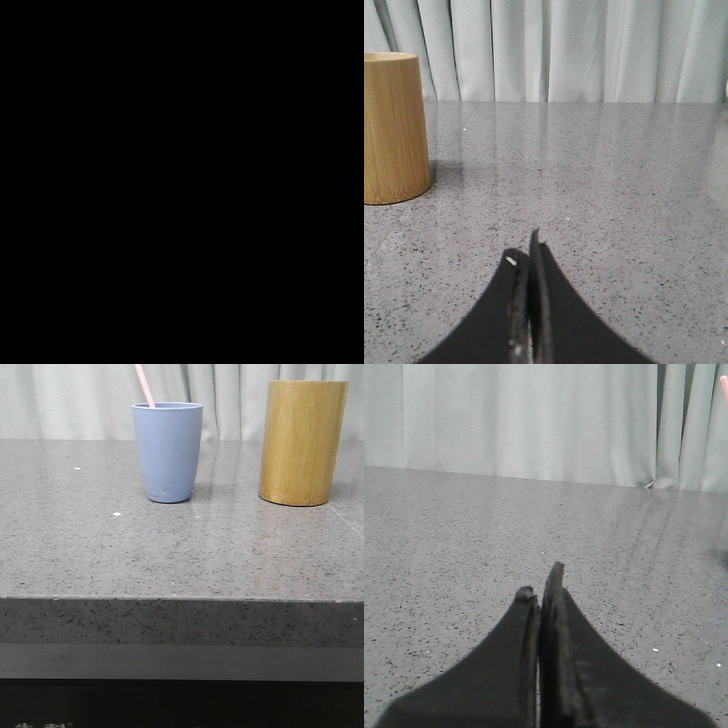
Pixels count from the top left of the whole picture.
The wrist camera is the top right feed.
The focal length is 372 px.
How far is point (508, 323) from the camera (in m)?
0.074
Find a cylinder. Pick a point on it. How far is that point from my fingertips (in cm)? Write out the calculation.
Where the fingertips would meet: at (529, 275), depth ~ 11.7 cm
Cylinder: at (379, 125), depth ~ 32.4 cm
Ahead = object depth - fingertip depth = 32.4 - 11.7 = 20.7 cm
Right of the fingertips ~ -12.4 cm
Down from the fingertips ~ -7.3 cm
Total distance = sqrt(ahead**2 + right**2 + down**2) = sqrt(20.7**2 + (-12.4)**2 + (-7.3)**2) = 25.2 cm
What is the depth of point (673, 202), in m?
0.357
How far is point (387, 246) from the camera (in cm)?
29.1
